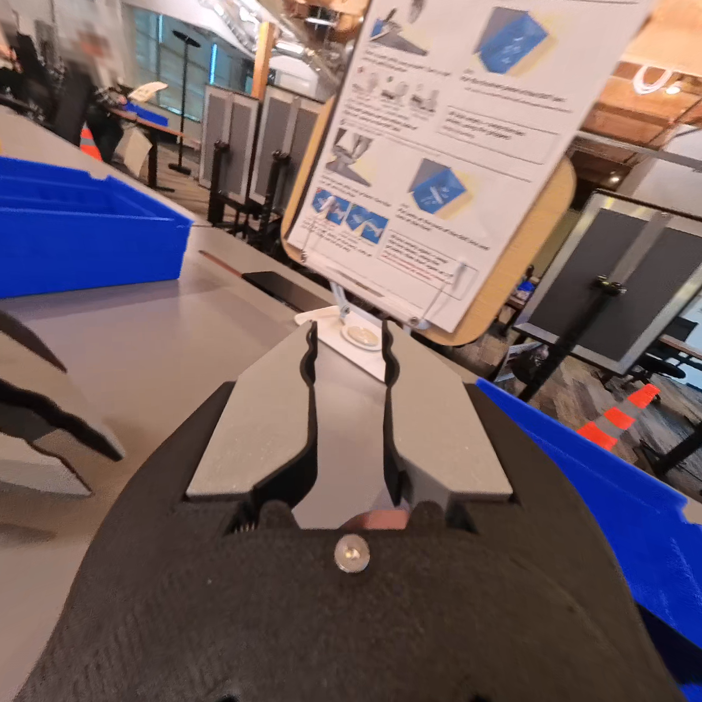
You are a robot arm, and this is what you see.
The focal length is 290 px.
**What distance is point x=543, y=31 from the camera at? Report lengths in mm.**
~292 millimetres

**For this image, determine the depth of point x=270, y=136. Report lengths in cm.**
~88 centimetres

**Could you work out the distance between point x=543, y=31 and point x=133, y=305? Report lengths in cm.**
~56 centimetres

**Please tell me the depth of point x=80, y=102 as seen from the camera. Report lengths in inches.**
~62 inches

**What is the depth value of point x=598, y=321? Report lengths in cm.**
~63 centimetres

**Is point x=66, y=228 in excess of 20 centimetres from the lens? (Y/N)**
Y

